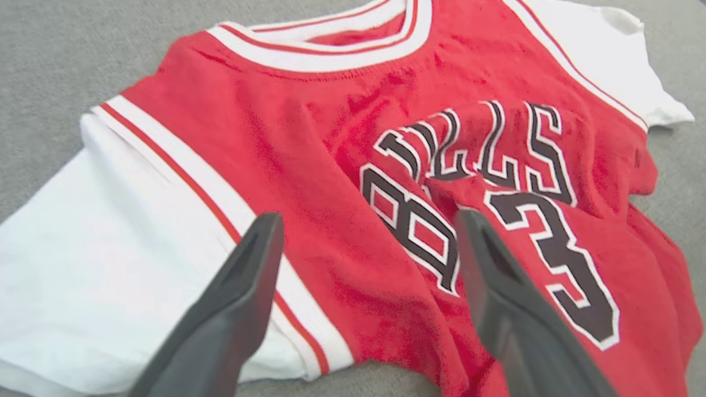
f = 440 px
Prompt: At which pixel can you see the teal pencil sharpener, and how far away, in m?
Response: No teal pencil sharpener in this image

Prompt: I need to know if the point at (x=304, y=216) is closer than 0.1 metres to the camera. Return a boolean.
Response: False

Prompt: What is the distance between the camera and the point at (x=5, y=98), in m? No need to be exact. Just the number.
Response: 0.20

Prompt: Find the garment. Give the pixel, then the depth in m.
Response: (x=317, y=121), 0.22 metres

